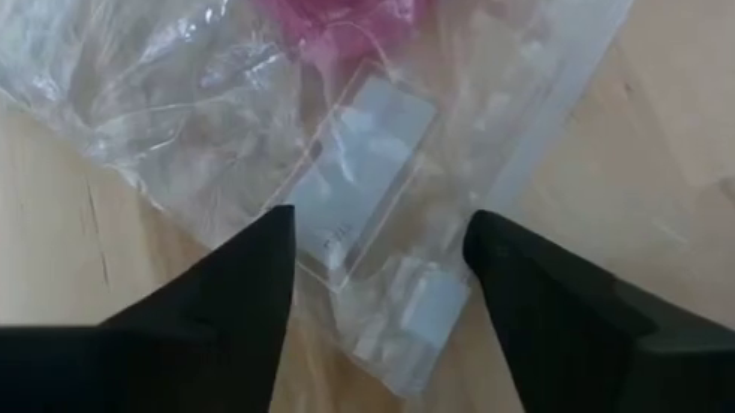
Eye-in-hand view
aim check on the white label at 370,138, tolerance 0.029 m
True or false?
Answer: true
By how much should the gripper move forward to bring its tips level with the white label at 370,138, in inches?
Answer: About 0.5 in along the axis.
